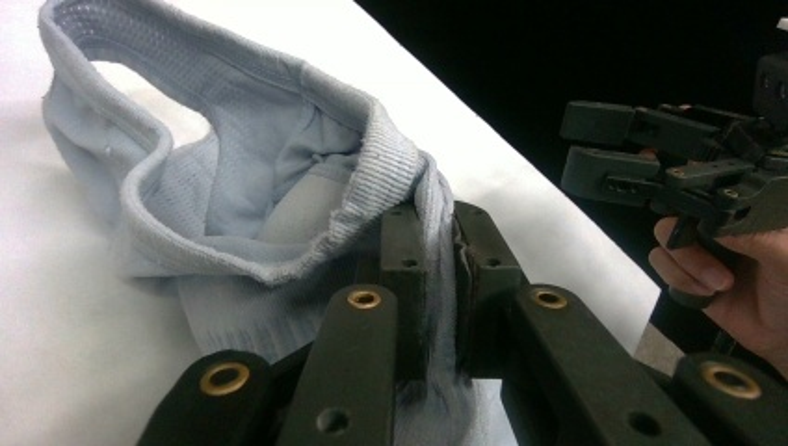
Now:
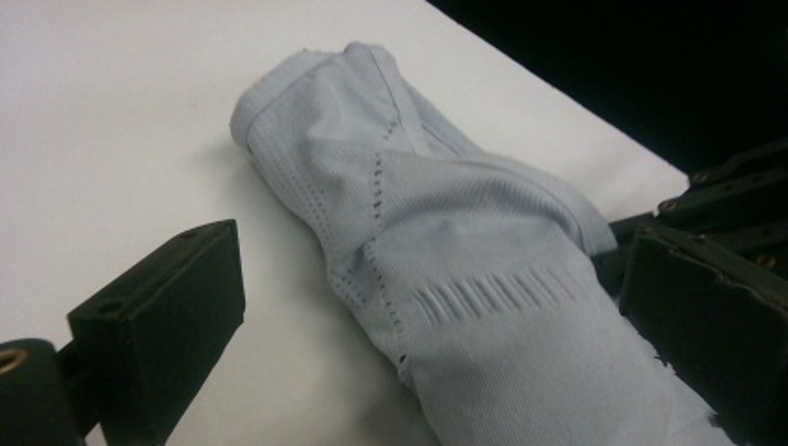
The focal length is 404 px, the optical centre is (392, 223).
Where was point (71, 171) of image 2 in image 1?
out of view
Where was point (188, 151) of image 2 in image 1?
hidden
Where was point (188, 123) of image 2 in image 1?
hidden
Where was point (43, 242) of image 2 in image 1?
out of view
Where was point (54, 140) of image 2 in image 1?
out of view
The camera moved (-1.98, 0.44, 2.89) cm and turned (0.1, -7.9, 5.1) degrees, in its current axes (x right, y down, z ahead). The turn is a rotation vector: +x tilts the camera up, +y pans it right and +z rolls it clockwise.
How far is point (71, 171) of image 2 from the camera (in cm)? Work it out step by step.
In image 1: out of view, so can't triangulate
Depth by eye: about 19.7 cm
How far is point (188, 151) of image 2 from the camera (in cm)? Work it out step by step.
In image 1: hidden, so can't triangulate
Depth by eye: about 22.5 cm
